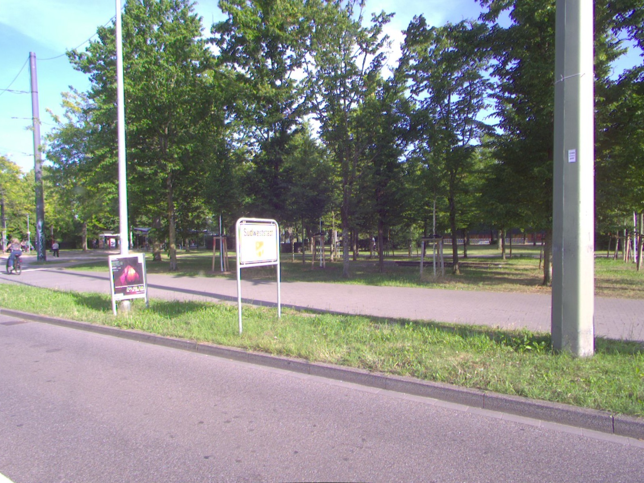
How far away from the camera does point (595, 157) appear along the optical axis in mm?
4560

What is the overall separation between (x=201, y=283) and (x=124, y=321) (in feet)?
17.0

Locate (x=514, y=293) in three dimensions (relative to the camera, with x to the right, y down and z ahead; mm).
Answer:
(4549, 1178, 9277)

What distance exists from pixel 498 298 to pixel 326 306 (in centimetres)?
371

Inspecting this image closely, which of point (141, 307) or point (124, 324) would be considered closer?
point (124, 324)

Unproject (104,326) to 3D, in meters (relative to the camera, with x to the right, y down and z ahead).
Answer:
(-3.99, 1.49, 7.22)

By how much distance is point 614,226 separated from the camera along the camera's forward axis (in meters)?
8.84

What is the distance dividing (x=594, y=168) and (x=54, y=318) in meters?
9.70

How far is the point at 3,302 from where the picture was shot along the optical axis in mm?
10137

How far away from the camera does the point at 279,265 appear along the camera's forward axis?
6.85 meters

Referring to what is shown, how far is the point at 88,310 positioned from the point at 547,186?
35.9ft

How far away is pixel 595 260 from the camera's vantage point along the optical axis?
179 inches

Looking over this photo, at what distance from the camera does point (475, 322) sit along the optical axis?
6425mm

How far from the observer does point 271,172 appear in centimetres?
1433

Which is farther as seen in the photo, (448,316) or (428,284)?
(428,284)

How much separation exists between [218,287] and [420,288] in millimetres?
5616

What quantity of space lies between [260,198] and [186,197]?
613cm

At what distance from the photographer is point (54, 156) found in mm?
21208

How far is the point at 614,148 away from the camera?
370 inches

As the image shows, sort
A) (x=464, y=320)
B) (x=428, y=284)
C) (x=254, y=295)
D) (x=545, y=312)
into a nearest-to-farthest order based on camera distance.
(x=464, y=320) → (x=545, y=312) → (x=254, y=295) → (x=428, y=284)

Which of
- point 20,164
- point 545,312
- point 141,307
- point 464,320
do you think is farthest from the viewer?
point 20,164

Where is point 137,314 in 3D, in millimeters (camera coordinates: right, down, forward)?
(-3683, 1415, 7885)

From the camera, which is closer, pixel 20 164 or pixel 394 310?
pixel 394 310
